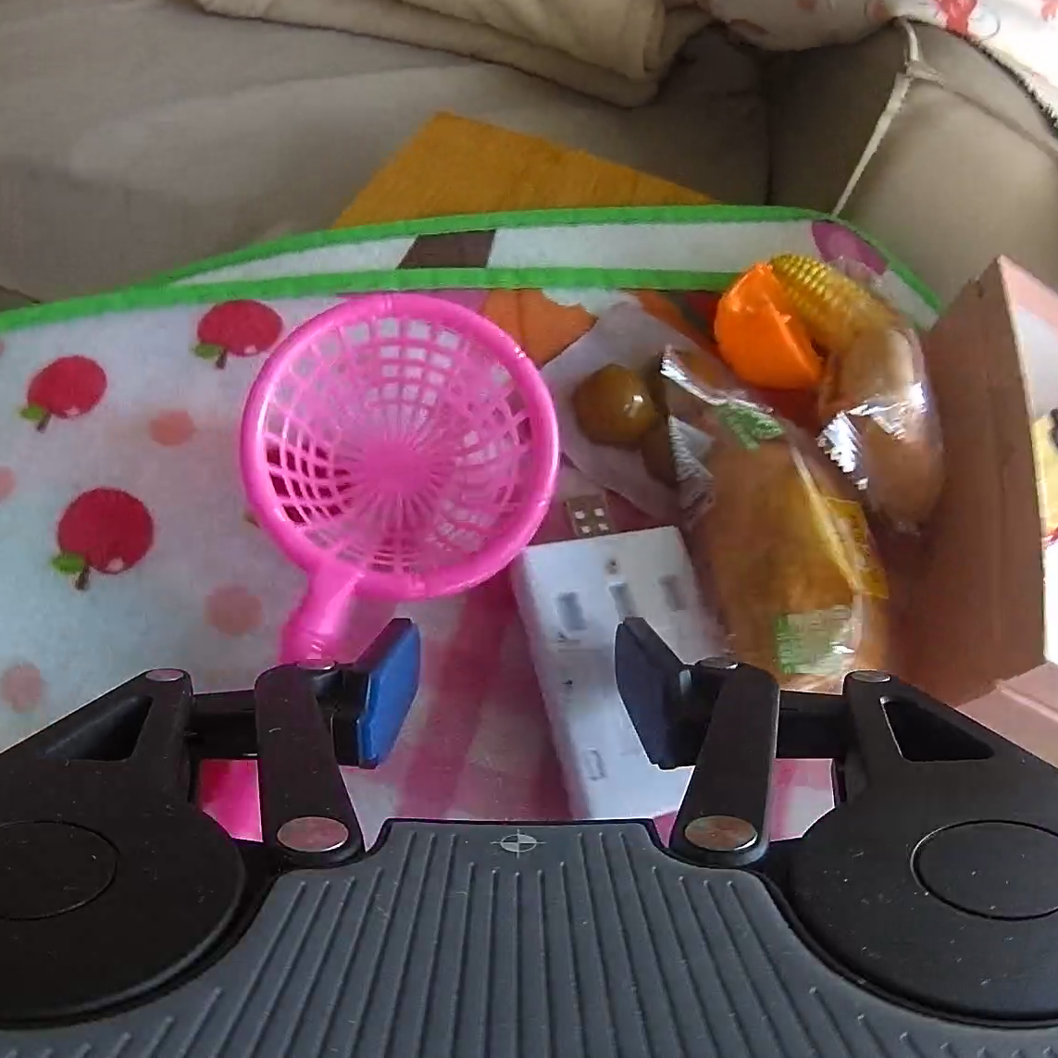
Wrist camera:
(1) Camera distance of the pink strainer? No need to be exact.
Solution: ~19 cm.
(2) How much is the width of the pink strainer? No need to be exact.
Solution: ~8 cm.
